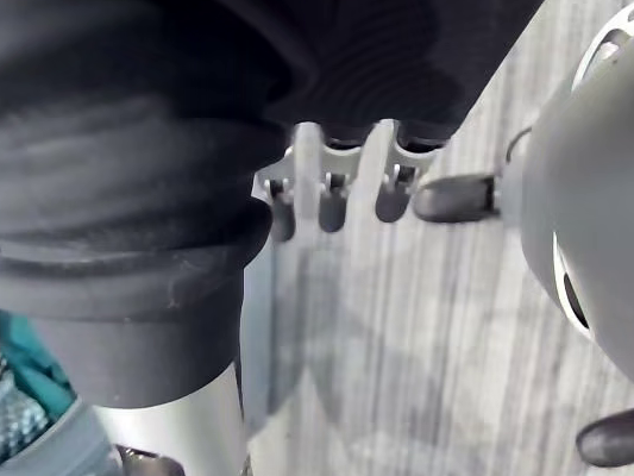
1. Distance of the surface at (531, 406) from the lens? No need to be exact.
557 mm
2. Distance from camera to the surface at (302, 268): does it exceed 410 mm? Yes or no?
yes
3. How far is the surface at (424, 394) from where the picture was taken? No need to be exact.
624 mm
